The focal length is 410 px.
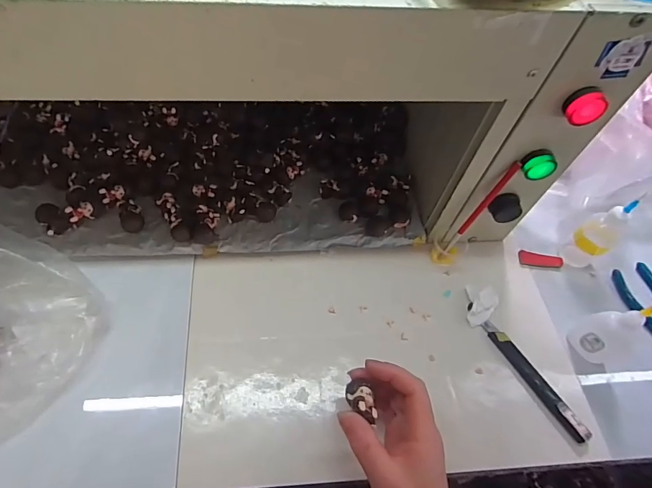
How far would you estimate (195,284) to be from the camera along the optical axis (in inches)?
17.49

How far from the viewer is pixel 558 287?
48.5cm

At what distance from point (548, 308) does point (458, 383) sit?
0.155 metres

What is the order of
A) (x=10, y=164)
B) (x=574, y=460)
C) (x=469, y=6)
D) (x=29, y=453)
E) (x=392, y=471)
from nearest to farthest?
(x=469, y=6), (x=392, y=471), (x=29, y=453), (x=574, y=460), (x=10, y=164)

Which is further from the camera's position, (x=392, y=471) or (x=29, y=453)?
(x=29, y=453)

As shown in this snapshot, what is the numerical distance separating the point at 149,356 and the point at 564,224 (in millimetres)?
509

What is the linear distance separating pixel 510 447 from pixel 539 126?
0.976 ft

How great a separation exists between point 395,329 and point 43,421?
13.73 inches

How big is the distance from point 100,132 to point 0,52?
0.268 metres

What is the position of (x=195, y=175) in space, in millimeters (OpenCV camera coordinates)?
(-162, -85, 495)

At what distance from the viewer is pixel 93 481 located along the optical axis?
1.114ft

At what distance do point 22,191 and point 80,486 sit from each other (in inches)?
13.42

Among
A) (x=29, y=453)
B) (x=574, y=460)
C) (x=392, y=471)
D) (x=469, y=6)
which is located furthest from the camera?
(x=574, y=460)

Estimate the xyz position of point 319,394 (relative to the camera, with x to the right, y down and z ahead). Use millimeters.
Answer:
(-7, 147, 400)

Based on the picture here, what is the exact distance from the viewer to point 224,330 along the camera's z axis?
1.385ft

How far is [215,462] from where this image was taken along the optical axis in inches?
14.06

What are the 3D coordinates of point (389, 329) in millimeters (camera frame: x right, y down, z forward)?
(67, 92, 443)

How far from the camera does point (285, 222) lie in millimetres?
491

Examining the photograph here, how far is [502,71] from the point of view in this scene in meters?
0.315

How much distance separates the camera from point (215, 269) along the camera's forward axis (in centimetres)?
45.4

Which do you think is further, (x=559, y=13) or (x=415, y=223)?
(x=415, y=223)

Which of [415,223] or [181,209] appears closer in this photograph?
[181,209]

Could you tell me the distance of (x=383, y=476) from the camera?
0.308m
